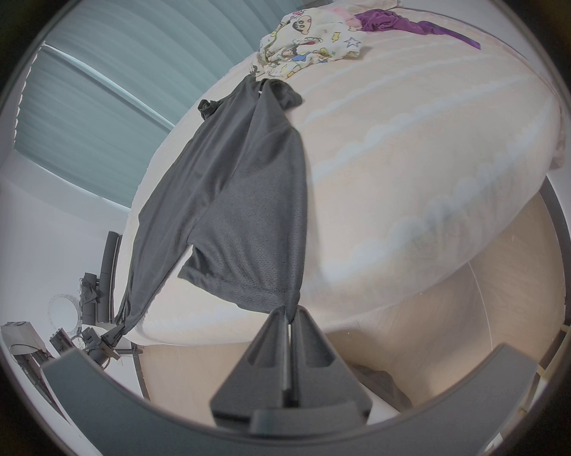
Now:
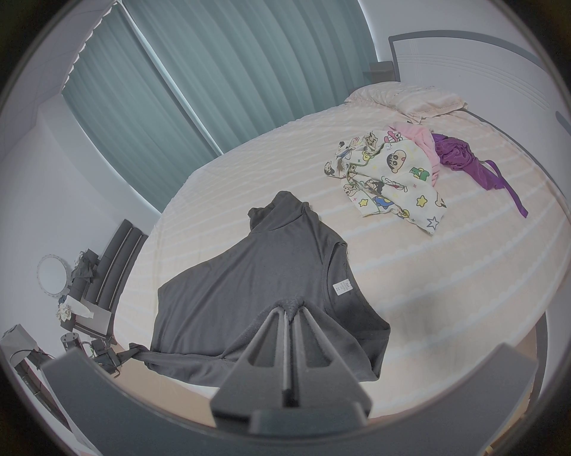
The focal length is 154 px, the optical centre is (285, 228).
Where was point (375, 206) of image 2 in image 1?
[294, 63]
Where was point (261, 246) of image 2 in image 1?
[196, 150]
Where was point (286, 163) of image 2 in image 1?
[223, 92]
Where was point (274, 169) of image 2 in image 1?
hidden
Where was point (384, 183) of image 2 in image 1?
[297, 45]
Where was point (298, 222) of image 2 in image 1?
[225, 113]
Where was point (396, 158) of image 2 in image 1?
[302, 22]
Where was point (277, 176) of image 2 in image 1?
hidden
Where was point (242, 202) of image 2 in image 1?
[186, 139]
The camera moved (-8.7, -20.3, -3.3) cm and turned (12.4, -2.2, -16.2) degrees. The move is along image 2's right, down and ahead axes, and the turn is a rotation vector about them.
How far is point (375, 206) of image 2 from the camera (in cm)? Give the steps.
Match in image 1: (294, 63)
Lens distortion: too large to triangulate
Depth ~ 29.9 cm
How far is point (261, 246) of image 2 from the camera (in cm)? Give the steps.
Match in image 1: (196, 150)
Lens distortion: too large to triangulate
Depth ~ 37.8 cm
